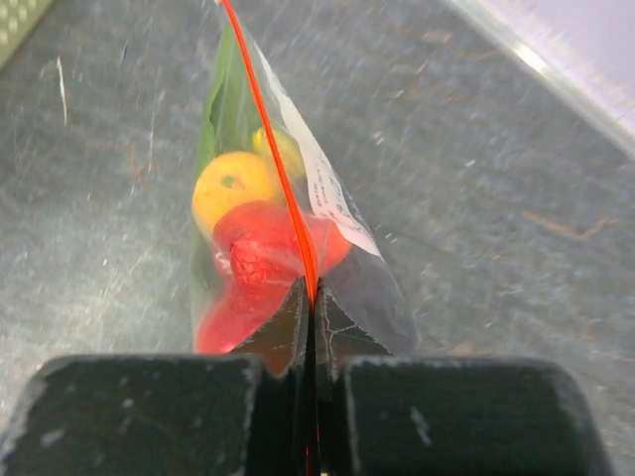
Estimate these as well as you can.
how far is point (199, 124) from point (44, 343) in real life
24 cm.
camera to point (199, 124) distance pls
38 cm.
Say which is more distant from the camera: point (338, 107) or point (44, 343).
Point (338, 107).
depth from camera for point (442, 190)
42 cm.
Find the distance between point (516, 284) and the camera.
41 cm.
From the camera, how far is point (61, 238)?
34 cm.
So how far away from us is point (571, 33) in this picture?
46 cm.
